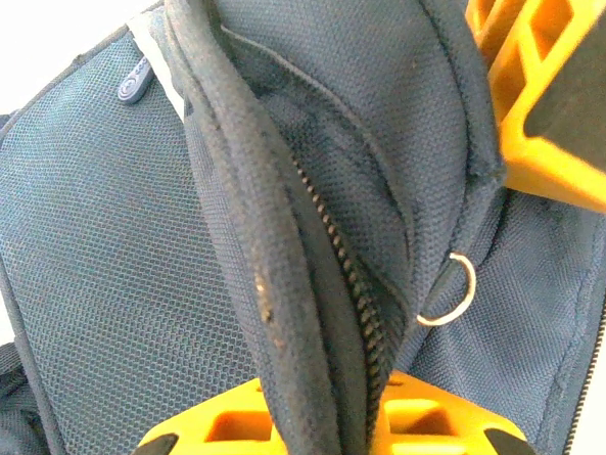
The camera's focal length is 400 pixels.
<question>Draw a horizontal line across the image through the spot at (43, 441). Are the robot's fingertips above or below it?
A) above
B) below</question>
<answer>A</answer>
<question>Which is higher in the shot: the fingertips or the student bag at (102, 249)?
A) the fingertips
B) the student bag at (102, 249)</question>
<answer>B</answer>
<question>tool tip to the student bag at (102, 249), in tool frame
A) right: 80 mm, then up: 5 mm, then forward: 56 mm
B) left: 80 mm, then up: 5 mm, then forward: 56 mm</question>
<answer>B</answer>
